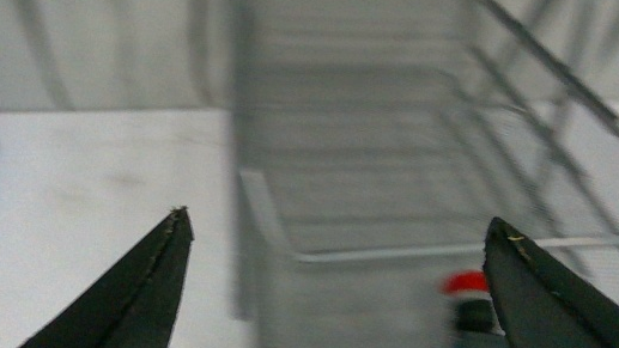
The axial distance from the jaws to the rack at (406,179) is 32.7 centimeters.
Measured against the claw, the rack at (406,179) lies right.
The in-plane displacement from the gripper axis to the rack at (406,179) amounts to 12.0 centimeters to the right and 24.6 centimeters down.
